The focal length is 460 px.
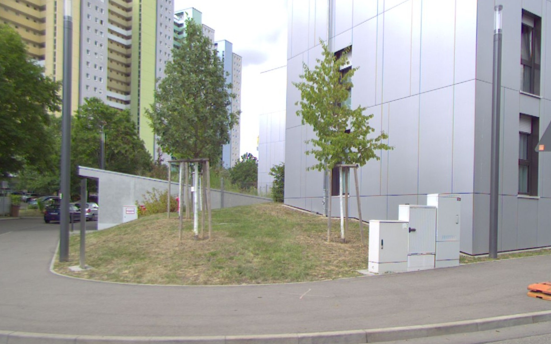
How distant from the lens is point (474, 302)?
6.36 metres

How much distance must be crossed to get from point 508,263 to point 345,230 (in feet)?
13.4

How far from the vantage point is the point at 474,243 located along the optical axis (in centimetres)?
1155

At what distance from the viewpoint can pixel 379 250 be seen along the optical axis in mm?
9168

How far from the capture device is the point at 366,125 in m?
12.6

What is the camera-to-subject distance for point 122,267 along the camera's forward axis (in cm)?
895

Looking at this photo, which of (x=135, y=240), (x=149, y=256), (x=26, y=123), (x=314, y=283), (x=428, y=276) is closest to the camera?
(x=314, y=283)

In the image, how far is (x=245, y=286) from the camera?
728 centimetres

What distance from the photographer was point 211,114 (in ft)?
37.6

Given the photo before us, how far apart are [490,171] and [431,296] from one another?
18.2 feet

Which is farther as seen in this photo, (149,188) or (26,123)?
(26,123)

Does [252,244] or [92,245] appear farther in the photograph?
[92,245]

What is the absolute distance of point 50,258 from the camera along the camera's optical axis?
10.7m

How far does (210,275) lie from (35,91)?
36.7m

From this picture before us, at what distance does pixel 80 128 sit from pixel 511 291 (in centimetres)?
5196

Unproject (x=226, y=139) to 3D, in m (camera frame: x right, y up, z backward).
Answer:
(-1.20, 0.75, -11.62)

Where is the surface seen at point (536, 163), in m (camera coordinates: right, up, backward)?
(7.63, 0.24, -13.15)

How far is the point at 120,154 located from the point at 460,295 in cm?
5178

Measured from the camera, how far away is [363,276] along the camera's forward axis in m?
8.33

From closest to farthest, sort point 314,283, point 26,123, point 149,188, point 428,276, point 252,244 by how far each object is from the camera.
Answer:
point 314,283 < point 428,276 < point 252,244 < point 149,188 < point 26,123

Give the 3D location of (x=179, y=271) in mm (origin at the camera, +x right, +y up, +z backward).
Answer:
(-1755, -1770, -8523)

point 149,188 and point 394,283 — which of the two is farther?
point 149,188

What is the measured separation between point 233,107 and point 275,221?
356 centimetres
